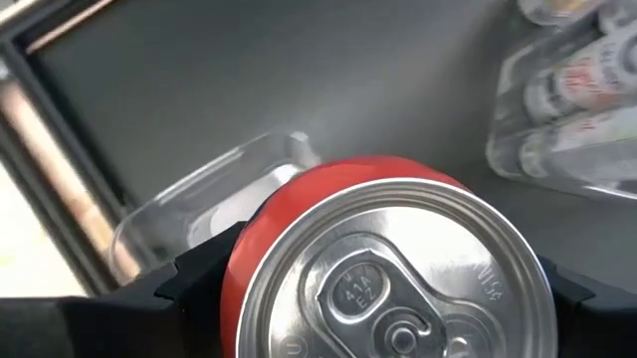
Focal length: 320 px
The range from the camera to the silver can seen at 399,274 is 6.7 cm.
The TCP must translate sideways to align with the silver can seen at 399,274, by 0.6 cm to the right.
